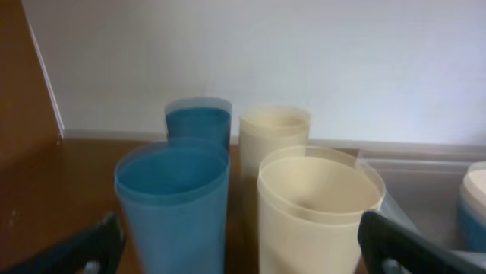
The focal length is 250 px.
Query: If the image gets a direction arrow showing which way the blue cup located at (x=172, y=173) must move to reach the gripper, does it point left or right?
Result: Right
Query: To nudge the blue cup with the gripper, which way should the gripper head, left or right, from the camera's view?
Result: Left
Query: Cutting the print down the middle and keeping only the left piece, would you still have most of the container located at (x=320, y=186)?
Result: No
